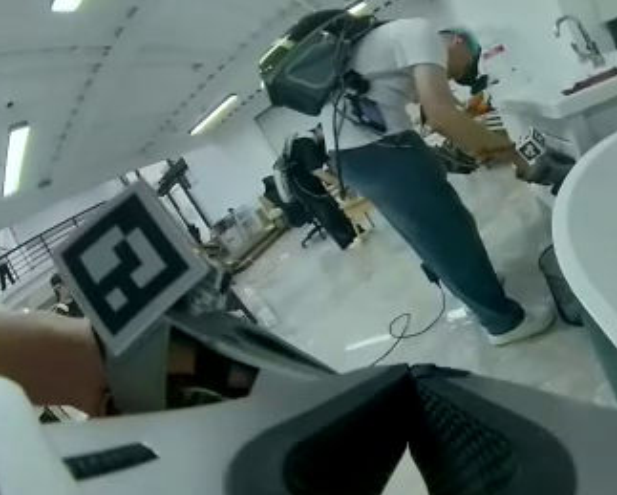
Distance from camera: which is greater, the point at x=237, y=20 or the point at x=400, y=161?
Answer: the point at x=237, y=20
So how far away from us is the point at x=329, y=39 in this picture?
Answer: 716 millimeters
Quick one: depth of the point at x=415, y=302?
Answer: 1571 millimeters
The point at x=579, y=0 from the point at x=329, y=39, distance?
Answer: 1290 millimeters
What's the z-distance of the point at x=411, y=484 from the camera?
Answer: 763 millimeters
